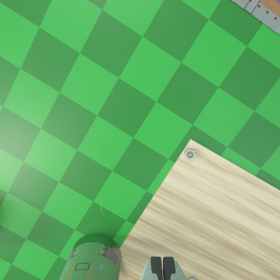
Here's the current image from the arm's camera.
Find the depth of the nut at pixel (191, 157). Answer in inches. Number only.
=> 9.6
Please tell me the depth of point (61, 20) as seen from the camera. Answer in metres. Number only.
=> 0.222
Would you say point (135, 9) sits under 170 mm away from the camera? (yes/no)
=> No.
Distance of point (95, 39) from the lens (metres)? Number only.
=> 0.225
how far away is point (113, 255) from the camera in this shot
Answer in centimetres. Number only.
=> 25.2
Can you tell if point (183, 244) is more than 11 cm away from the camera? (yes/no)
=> Yes.
